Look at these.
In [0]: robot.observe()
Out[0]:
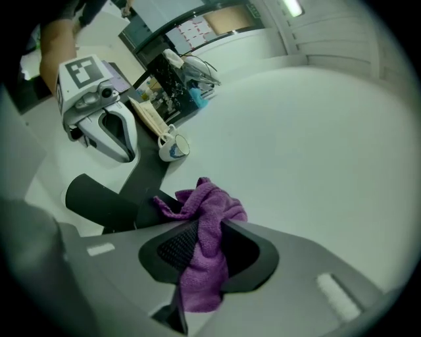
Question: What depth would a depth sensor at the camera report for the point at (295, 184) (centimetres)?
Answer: 13.1

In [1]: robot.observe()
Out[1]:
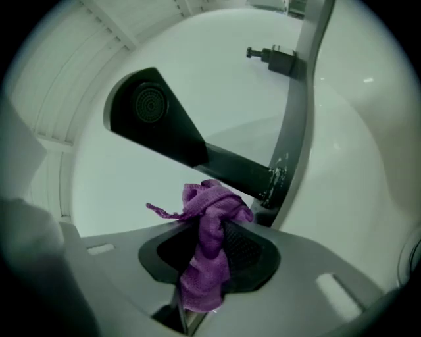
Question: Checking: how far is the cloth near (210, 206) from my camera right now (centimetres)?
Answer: 10.2

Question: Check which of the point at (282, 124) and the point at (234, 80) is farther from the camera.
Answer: point at (234, 80)

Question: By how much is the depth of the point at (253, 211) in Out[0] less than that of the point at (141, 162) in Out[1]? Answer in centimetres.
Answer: 11.1

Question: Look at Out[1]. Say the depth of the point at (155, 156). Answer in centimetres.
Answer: 24.1

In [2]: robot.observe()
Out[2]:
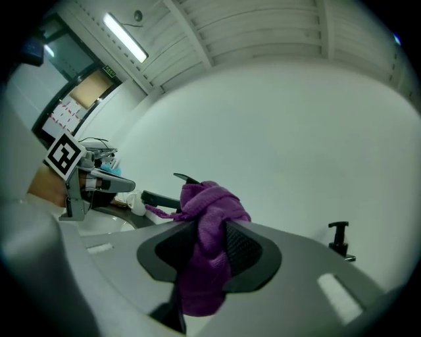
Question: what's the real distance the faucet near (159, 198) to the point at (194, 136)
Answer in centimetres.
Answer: 38.1

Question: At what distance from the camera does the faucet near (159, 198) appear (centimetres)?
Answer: 14.6

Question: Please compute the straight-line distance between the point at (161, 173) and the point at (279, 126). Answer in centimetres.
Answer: 53.3

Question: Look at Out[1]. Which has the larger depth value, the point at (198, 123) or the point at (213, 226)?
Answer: point at (198, 123)

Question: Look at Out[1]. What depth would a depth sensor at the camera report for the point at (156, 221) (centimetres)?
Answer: 22.3

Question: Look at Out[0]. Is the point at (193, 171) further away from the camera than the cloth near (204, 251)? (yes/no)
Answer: yes

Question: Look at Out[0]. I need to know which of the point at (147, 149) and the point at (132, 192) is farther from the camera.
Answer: point at (147, 149)

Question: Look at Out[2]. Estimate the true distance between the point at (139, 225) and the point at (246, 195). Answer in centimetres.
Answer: 33.6

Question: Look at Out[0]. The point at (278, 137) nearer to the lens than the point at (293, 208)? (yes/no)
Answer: no

